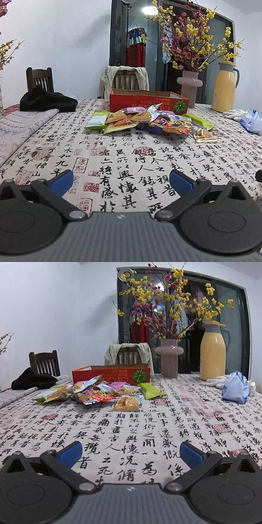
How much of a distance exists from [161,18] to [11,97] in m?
0.972

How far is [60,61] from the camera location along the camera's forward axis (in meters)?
1.644

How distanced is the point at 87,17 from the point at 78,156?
7.076 ft

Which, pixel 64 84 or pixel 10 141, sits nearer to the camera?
pixel 10 141

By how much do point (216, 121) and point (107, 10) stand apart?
7.047 ft

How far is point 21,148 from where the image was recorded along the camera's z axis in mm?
271

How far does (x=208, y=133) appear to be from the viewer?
0.388m

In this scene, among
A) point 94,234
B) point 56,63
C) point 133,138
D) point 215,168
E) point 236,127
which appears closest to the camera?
point 94,234

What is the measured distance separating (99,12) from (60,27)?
0.724 meters

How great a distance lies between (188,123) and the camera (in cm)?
46.0

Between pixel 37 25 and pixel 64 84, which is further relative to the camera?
pixel 64 84

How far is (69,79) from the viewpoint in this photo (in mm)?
1795

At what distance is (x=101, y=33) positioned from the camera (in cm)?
176.1

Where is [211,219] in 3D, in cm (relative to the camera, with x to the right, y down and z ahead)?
(3.5, 3.8, 5.0)

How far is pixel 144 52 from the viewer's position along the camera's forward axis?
154.4 centimetres

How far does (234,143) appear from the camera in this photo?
366mm

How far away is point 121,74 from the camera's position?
59.59 inches

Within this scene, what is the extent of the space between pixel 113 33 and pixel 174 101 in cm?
184.4

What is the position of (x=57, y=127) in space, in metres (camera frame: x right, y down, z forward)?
(-0.208, -0.009, 0.395)

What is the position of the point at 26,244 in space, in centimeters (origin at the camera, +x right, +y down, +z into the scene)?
(-3.6, 4.0, 3.1)

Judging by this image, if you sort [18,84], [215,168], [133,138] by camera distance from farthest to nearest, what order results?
[18,84] → [133,138] → [215,168]

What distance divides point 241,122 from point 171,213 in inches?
28.10

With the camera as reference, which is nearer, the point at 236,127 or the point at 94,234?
the point at 94,234
